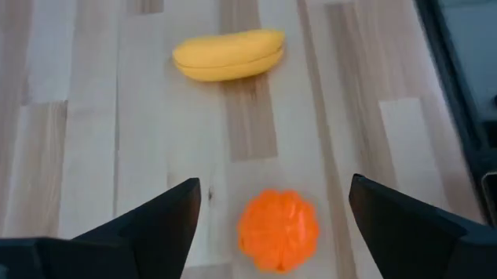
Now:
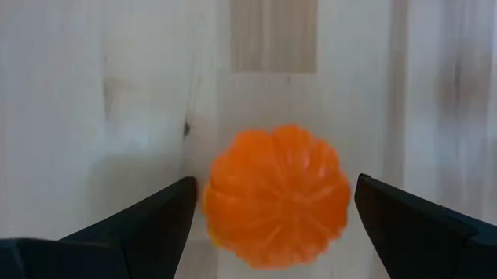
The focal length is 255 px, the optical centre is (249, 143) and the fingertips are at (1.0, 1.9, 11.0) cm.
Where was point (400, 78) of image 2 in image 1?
[329, 151]
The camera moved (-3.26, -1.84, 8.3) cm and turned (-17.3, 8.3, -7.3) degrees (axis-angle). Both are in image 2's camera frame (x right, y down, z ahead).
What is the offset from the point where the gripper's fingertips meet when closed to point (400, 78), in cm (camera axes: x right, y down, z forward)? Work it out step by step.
Same point in image 1: (329, 151)
Lens distortion: small
Corrected for the turn = (329, 151) rotated by (17.3, -8.3, 7.3) degrees = (295, 81)
Disparity in x = 295 - 400 = -105 px
Pixels from centre = 295 - 249 = 46 px
Depth = (focal length × move right - pixels from centre × move ahead) / disparity = (255 × (-3.26) - 46 × 8.3) / (-105) = (-831.3 - 381.8) / (-105) = -1213.1 / (-105) = 11.6 cm
Right of the camera = (x - centre x) × depth / focal length = (400 - 249) × 11.6 / 255 = 6.9 cm
Down from the camera = (y - centre y) × depth / focal length = (78 - 143) × 11.6 / 255 = -3.0 cm
From the fingertips = (right, down, depth) - fingertips = (6.9, -3.0, 11.6) - (1.0, 1.9, 11.0) = (5.9, -4.9, 0.6) cm
Between the fingers? no
